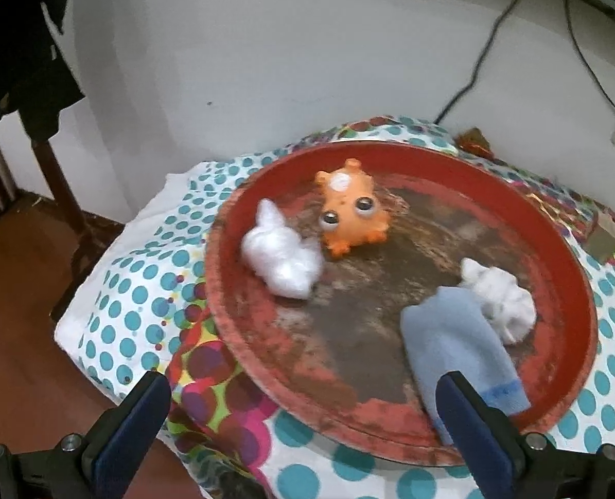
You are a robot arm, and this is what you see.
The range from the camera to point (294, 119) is 565 millimetres.
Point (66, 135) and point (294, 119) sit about 976 millimetres from each other.
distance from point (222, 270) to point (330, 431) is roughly 127 millimetres
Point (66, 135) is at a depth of 900 millimetres.
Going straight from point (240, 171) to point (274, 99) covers 157 millimetres.
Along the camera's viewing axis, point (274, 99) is 551 millimetres out.
